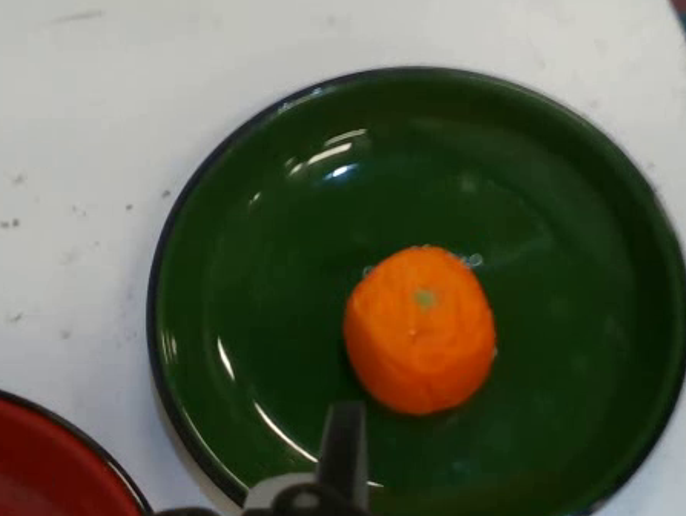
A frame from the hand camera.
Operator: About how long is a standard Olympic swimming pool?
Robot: An Olympic swimming pool is 50 metres long.
Operator: Depth estimate for the orange fruit seen at (419, 327), please.
Robot: 35.9 cm
Operator: Find the depth of the green plate seen at (580, 203).
Robot: 42.1 cm
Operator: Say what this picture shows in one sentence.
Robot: An orange fruit sits on a shiny green plate on a white surface.
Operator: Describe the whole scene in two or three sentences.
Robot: A shiny green plate with a dark rim rests on a white, slightly marked surface, and an orange fruit lies on it. Part of a red dish with a dark rim shows in the bottom left corner. A dark gripper part reaches in from the bottom edge.
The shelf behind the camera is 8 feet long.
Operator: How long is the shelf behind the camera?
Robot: The shelf is 8 feet long.
Operator: Which is the far one, pixel (557, 31) or pixel (146, 369)?
Robot: pixel (557, 31)
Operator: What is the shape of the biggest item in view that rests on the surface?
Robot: Round
Operator: What's the length of the vector from the orange fruit seen at (419, 327) to the green plate seen at (580, 203)?
Robot: 11.4 cm
